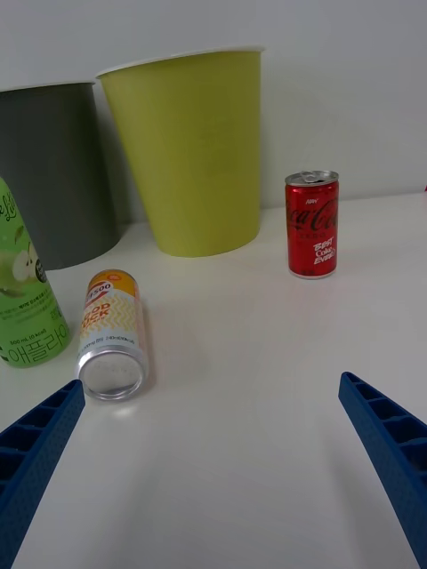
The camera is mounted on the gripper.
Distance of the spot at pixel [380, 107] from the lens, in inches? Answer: Roughly 20.4 in from the viewpoint.
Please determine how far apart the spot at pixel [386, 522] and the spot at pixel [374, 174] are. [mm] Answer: The distance is about 531 mm.
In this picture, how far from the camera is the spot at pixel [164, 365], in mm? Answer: Estimated at 293 mm.
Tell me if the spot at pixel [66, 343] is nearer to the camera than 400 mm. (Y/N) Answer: Y
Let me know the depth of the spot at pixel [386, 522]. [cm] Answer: Maybe 17.1 cm.
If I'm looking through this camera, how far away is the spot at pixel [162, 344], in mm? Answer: Estimated at 319 mm.
